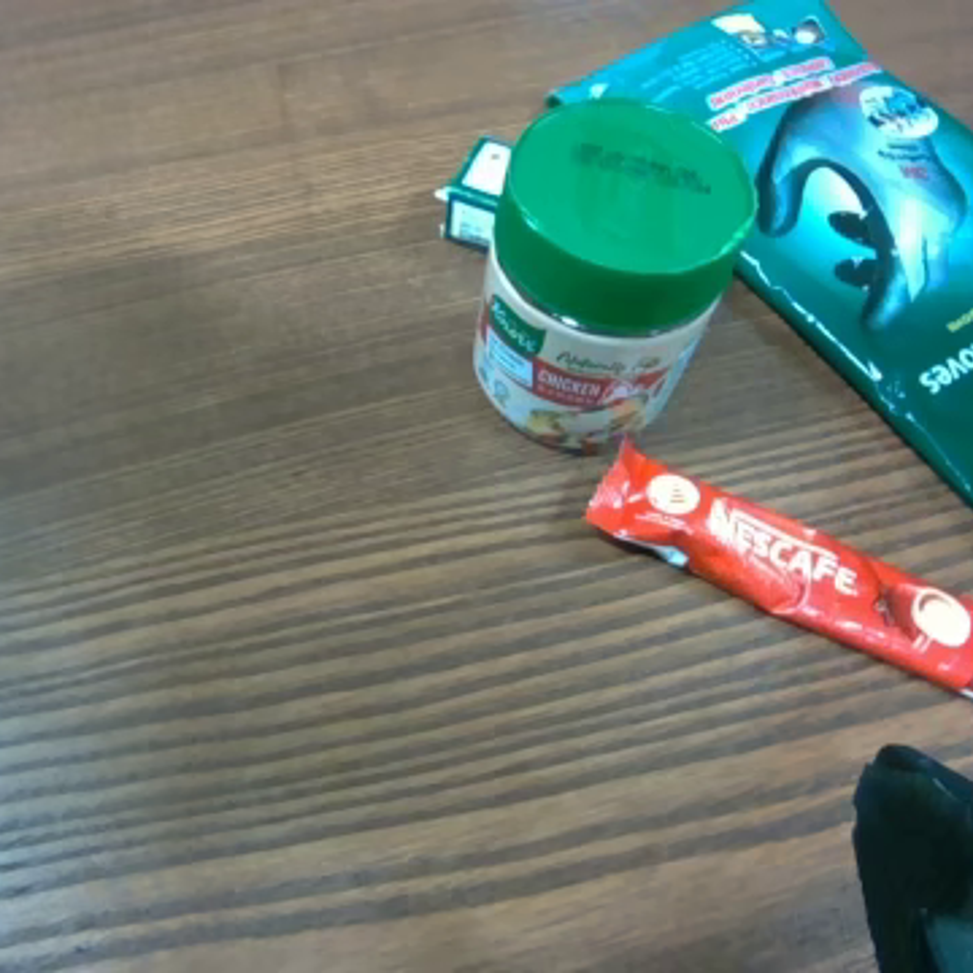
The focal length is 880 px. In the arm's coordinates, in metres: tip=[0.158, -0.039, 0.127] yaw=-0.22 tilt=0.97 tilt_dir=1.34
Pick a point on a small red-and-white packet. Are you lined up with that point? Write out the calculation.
Small red-and-white packet: pixel (801, 577)
Going straight down, the gripper lands at: (394, 900)
Gap right in the picture ≈ 0.115 m
Gap up in the picture ≈ 0.085 m
Picture right, in the arm's axes = (cos(yaw), sin(yaw)) = (cos(-0.22), sin(-0.22)) = (0.976, -0.218)
Picture up, in the arm's axes = (-sin(yaw), cos(yaw)) = (0.218, 0.976)
Move = gap right * picture right + gap up * picture up = 0.115 * (0.976, -0.218) + 0.085 * (0.218, 0.976) = (0.131, 0.058) m
New position = tip + move = (0.158, -0.039) + (0.131, 0.058) = (0.289, 0.019) m
Distance to move = sqrt(0.131^2 + 0.058^2) = 0.143 m
Lined up (within 0.02 m)? 0.143 >= 0.02, so no
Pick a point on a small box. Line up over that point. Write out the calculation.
Small box: pixel (471, 193)
Going straight down, the gripper lands at: (394, 900)
Gap right in the picture ≈ 0.022 m
Gap up in the picture ≈ 0.224 m
Picture right, in the arm's axes = (cos(yaw), sin(yaw)) = (cos(-0.22), sin(-0.22)) = (0.976, -0.218)
Picture up, in the arm's axes = (-sin(yaw), cos(yaw)) = (0.218, 0.976)
Move = gap right * picture right + gap up * picture up = 0.022 * (0.976, -0.218) + 0.224 * (0.218, 0.976) = (0.070, 0.214) m
New position = tip + move = (0.158, -0.039) + (0.070, 0.214) = (0.228, 0.175) m
Distance to move = sqrt(0.070^2 + 0.214^2) = 0.225 m
Lined up before moving (within 0.02 m)? 0.225 >= 0.02, so no
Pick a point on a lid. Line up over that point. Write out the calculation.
Lid: pixel (628, 206)
Going straight down, the gripper lands at: (394, 900)
Gap right in the picture ≈ 0.055 m
Gap up in the picture ≈ 0.156 m
Picture right, in the arm's axes = (cos(yaw), sin(yaw)) = (cos(-0.22), sin(-0.22)) = (0.976, -0.218)
Picture up, in the arm's axes = (-sin(yaw), cos(yaw)) = (0.218, 0.976)
Move = gap right * picture right + gap up * picture up = 0.055 * (0.976, -0.218) + 0.156 * (0.218, 0.976) = (0.088, 0.140) m
New position = tip + move = (0.158, -0.039) + (0.088, 0.140) = (0.246, 0.101) m
Distance to move = sqrt(0.088^2 + 0.140^2) = 0.165 m
Lined up before moving (within 0.02 m)? 0.165 >= 0.02, so no
